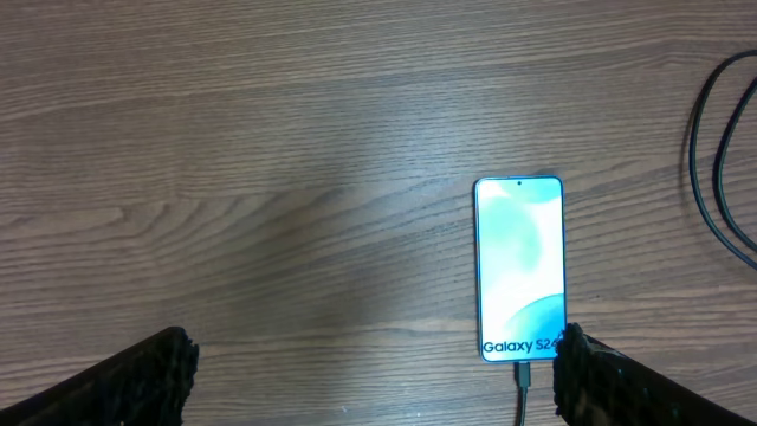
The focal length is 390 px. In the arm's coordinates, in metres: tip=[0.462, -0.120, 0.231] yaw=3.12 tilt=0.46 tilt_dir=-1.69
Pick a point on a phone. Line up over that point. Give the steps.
Phone: at (518, 200)
Spot straight below the gripper: (364, 253)
Error right in the image: about 0.129 m
Error up in the image: about 0.047 m
Image right, in the arm's axes = (cos(yaw), sin(yaw)) = (cos(3.12), sin(3.12)) = (-1.000, 0.022)
Image up, in the arm's axes = (-sin(yaw), cos(yaw)) = (-0.022, -1.000)
Move = error right * image right + error up * image up = 0.129 * (-1.000, 0.022) + 0.047 * (-0.022, -1.000) = (-0.130, -0.044) m
Target = tip + move = (0.462, -0.120) + (-0.130, -0.044) = (0.332, -0.164) m
Length of the move = sqrt((-0.130)^2 + (-0.044)^2) = 0.137 m
Lined up already (within 0.02 m)? 0.137 >= 0.02, so no
